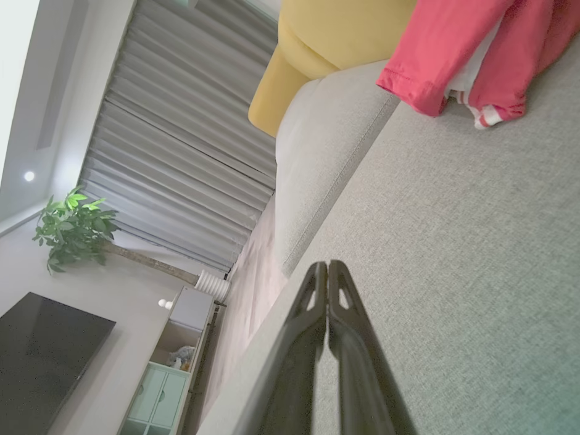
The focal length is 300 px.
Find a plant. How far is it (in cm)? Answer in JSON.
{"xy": [74, 227], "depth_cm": 279.9}
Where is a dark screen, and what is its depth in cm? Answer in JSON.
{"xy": [9, 364], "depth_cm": 190.5}
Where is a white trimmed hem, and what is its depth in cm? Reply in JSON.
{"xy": [466, 78], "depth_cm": 19.9}
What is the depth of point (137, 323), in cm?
280.3
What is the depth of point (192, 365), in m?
2.451
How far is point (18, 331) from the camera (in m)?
2.100
